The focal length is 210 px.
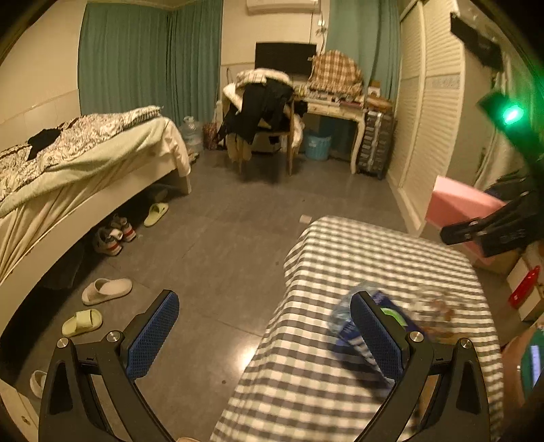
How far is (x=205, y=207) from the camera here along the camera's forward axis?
1.340 m

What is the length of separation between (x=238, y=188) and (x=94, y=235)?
42.62 inches

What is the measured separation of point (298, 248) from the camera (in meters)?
0.371

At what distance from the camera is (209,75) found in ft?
7.344

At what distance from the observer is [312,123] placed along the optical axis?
2.173 meters

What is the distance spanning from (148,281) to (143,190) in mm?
887

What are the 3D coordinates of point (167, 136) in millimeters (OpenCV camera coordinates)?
(-593, -587, 1083)

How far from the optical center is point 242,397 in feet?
0.570

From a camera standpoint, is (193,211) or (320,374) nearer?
(320,374)

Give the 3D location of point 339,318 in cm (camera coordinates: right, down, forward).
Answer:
(7.2, 8.2, 17.8)

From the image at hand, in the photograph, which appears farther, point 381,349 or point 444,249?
point 444,249

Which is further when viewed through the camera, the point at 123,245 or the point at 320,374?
the point at 123,245

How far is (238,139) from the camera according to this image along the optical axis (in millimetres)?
1620

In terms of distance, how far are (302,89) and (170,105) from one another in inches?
82.62

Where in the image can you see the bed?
[85, 160]

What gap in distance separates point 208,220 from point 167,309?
1.177m

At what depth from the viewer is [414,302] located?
0.233 meters
